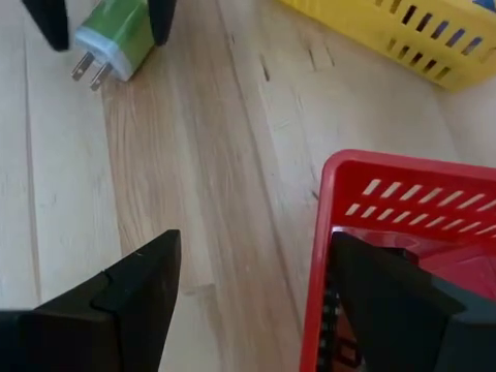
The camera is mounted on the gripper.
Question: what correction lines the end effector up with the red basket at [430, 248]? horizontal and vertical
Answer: Right by 0.084 metres and down by 0.024 metres

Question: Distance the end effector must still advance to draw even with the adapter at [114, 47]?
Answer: Approx. 0.085 metres

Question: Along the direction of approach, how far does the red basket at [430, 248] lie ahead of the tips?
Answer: Approx. 0.039 metres

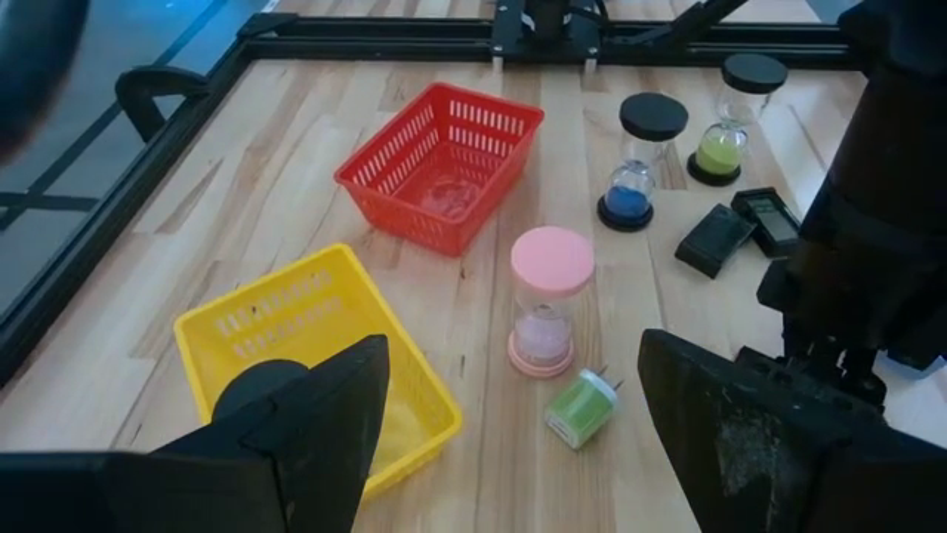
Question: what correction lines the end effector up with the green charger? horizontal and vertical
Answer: Right by 0.049 metres and down by 0.112 metres

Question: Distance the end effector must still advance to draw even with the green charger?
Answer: Approx. 0.135 metres

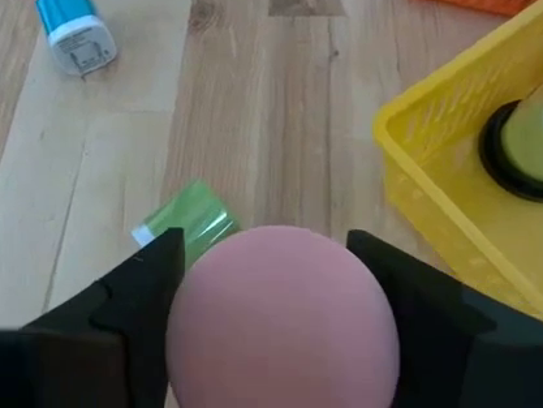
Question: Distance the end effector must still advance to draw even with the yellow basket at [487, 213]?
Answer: Approx. 0.064 metres

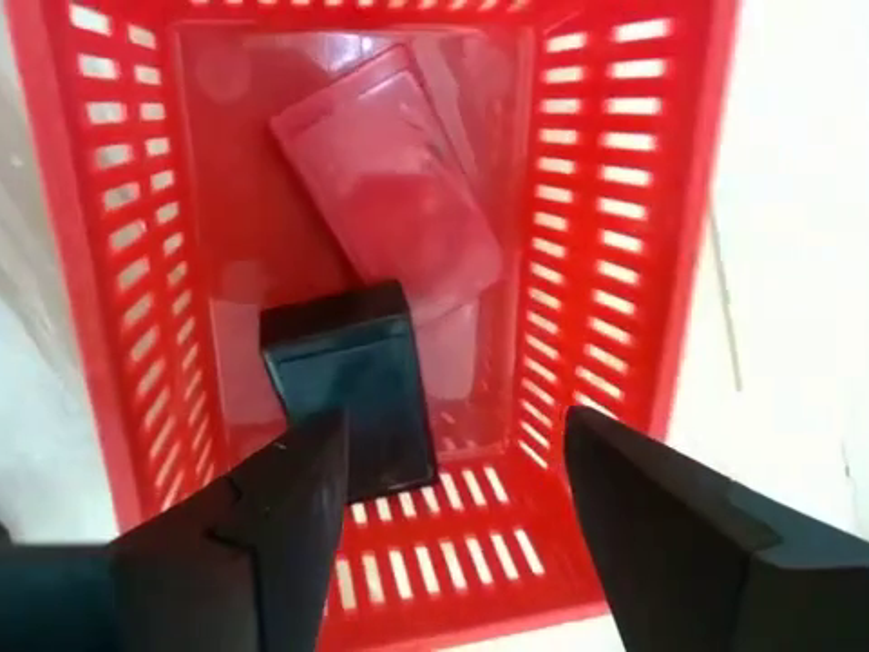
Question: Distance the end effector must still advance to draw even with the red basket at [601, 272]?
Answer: Approx. 0.039 metres

